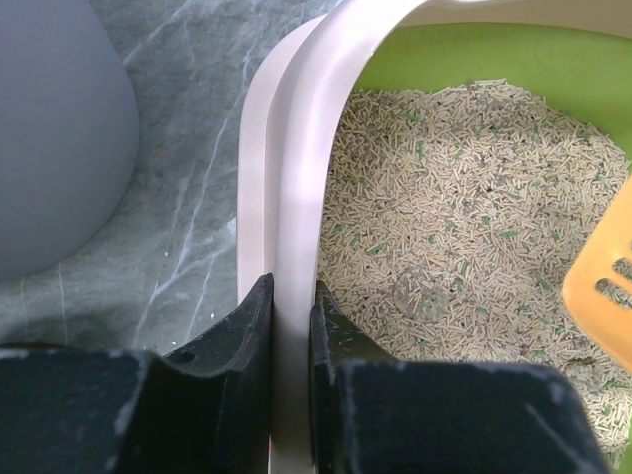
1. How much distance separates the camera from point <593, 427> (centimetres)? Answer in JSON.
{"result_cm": 26.8}
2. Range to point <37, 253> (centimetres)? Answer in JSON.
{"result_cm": 21.7}
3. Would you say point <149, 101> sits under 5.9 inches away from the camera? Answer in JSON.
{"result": false}
